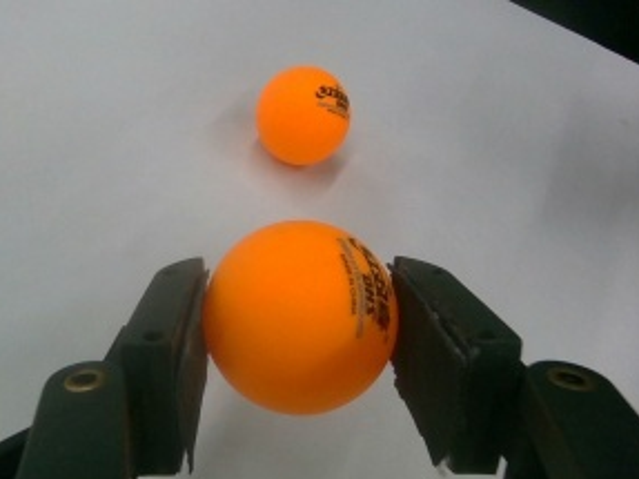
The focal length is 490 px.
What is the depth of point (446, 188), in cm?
23.2
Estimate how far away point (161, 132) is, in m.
0.212
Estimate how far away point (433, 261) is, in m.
0.204
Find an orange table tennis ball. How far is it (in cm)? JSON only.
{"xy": [299, 306], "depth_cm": 7.4}
